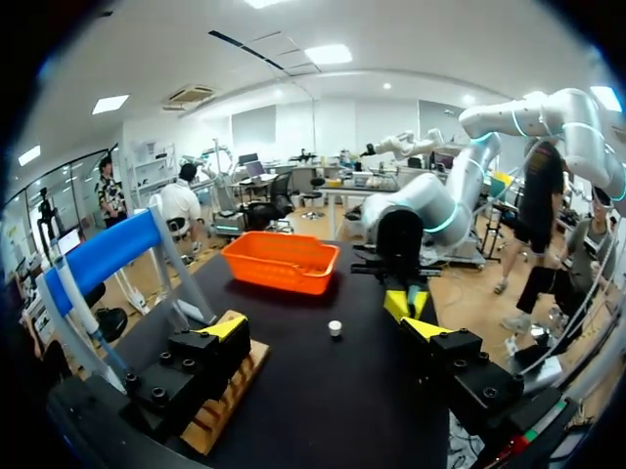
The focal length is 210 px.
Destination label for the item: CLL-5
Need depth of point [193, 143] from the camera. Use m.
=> 4.18
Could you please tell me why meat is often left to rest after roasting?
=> Resting lets the juices settle back through the meat, so it stays moister when sliced.
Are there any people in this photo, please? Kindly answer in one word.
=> Yes
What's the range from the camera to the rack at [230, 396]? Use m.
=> 0.23
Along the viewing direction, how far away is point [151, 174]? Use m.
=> 3.22
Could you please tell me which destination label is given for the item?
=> The destination label given is CLL-5.
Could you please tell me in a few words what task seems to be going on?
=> Robotic tabletop manipulation
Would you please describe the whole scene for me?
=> This is a wide-angle view of a bright, busy lab or workshop with several people, desks and chairs. White robot arms stand around the room, and black grippers with yellow tips reach over a dark table. An orange basket, a small white object and a wooden piece with slots are on or around the table.
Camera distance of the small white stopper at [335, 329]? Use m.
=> 0.36
